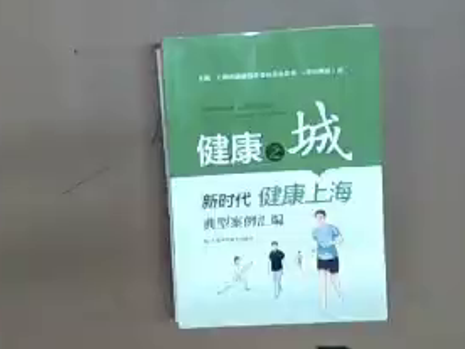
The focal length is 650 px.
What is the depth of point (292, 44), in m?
0.52
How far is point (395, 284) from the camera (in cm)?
57.7
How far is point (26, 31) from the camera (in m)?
0.56
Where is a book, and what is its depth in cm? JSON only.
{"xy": [273, 140], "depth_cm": 52.7}
